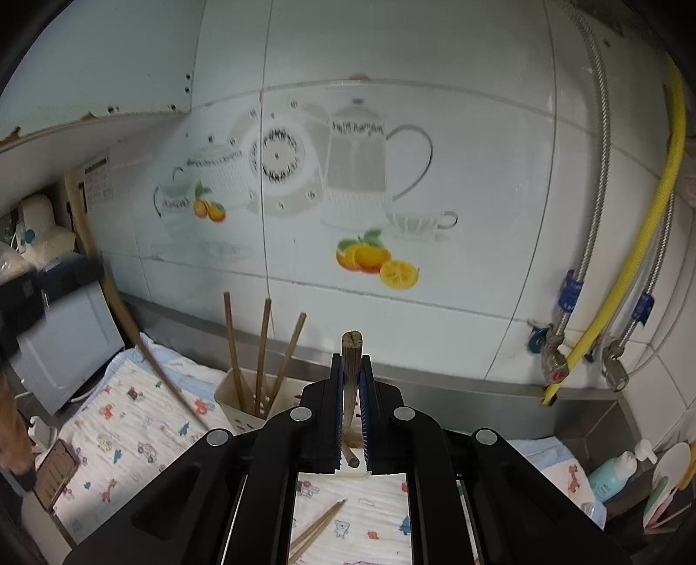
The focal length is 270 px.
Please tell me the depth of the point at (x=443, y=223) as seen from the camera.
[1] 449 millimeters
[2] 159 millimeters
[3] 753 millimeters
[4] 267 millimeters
4
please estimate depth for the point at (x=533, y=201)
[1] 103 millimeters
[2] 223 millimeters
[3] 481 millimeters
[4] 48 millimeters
2
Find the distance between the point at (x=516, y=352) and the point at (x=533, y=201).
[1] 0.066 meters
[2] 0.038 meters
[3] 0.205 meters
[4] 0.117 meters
3
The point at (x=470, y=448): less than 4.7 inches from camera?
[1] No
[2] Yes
2
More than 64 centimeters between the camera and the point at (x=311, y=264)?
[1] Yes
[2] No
2
